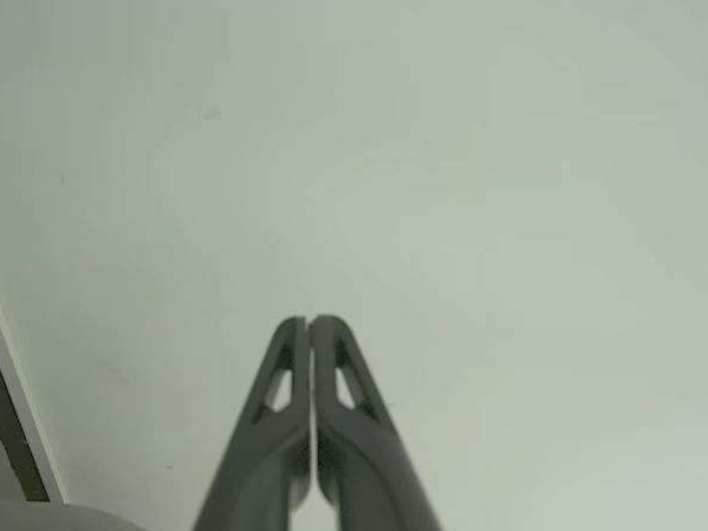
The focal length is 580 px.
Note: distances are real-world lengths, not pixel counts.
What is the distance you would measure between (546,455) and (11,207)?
2.675 feet

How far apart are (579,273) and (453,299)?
0.153 meters

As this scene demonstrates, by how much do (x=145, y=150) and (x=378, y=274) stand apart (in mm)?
310

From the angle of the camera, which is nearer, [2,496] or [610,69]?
[610,69]

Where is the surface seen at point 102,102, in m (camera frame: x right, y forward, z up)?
(-0.268, 0.596, 0.175)

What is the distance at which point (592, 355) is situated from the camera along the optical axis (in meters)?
0.791

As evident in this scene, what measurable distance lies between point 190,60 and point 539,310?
511 mm

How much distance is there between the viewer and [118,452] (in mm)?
862

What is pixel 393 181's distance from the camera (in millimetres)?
659

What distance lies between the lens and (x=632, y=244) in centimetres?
71.0

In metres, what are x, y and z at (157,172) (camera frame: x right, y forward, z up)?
(-0.222, 0.638, 0.106)

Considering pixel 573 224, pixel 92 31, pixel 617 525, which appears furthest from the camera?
pixel 617 525

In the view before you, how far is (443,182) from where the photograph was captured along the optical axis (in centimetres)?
66.2

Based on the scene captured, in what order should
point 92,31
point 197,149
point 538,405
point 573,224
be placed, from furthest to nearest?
point 538,405 > point 573,224 > point 197,149 > point 92,31

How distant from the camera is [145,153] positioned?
62.6cm

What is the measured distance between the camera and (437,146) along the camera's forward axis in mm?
641

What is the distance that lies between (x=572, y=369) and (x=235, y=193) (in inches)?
19.92

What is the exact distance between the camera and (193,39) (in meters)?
0.572

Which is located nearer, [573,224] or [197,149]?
[197,149]

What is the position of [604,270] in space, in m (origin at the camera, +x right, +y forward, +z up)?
(0.301, 0.727, -0.006)

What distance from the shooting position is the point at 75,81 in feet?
1.913

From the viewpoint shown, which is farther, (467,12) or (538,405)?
(538,405)

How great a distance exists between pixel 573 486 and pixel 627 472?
3.17 inches
